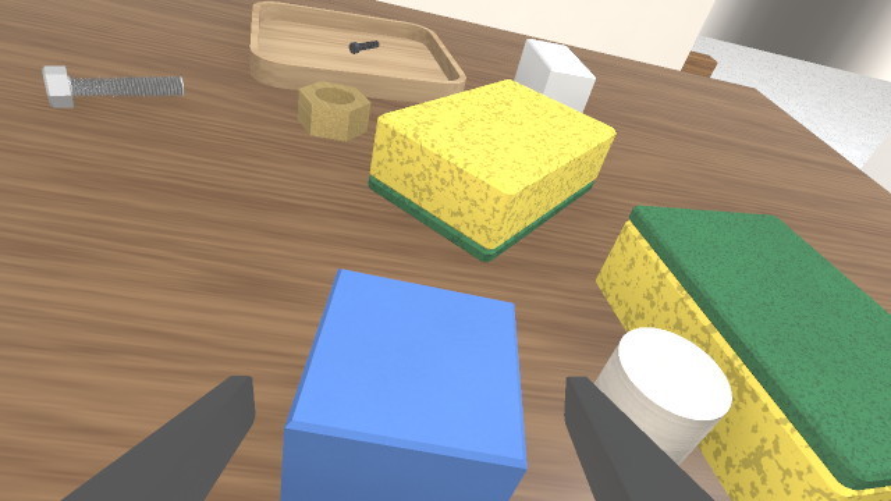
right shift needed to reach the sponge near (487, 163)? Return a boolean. True
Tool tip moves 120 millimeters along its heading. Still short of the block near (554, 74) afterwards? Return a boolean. True
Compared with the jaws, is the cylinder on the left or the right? right
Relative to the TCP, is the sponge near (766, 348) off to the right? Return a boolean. True
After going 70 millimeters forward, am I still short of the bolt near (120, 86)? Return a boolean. True
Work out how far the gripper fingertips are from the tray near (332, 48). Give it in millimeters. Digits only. 326
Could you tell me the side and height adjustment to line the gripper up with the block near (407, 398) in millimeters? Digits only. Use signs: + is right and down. [-1, 2]
